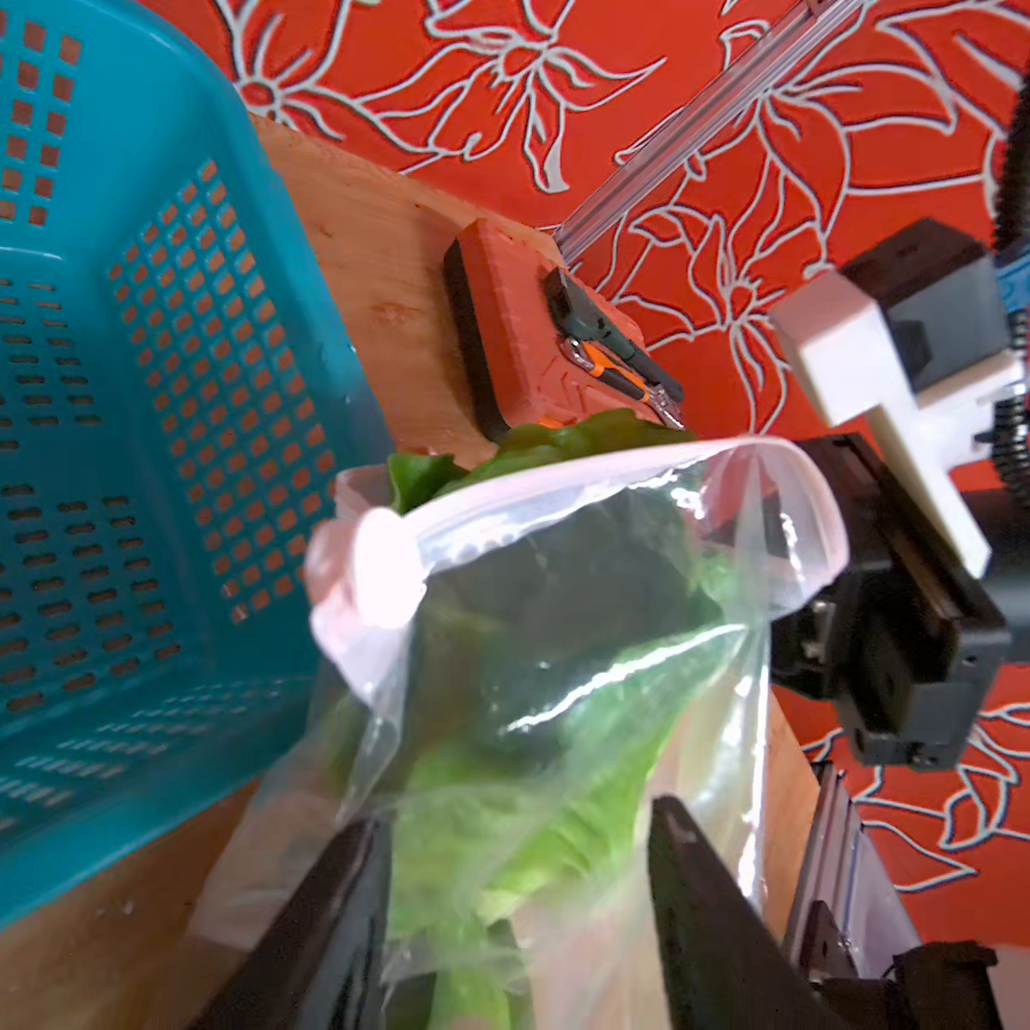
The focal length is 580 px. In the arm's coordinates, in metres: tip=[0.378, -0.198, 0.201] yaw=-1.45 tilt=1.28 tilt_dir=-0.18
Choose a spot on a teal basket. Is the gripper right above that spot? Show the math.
Teal basket: pixel (29, 405)
Where the gripper would land: (141, 921)
Gap right in the picture ≈ -0.104 m
Gap up in the picture ≈ 0.155 m
Picture right, in the arm's axes = (cos(yaw), sin(yaw)) = (cos(-1.45), sin(-1.45)) = (0.121, -0.993)
Picture up, in the arm's axes = (-sin(yaw), cos(yaw)) = (0.993, 0.121)
Move = gap right × picture right + gap up × picture up = -0.104 × (0.121, -0.993) + 0.155 × (0.993, 0.121) = (0.141, 0.122) m
Goal = tip + move = (0.378, -0.198) + (0.141, 0.122) = (0.519, -0.076) m
Length of the move = √(0.141² + 0.122²) = 0.186 m
Lined up (within 0.02 m)? 0.186 ≥ 0.02, so no
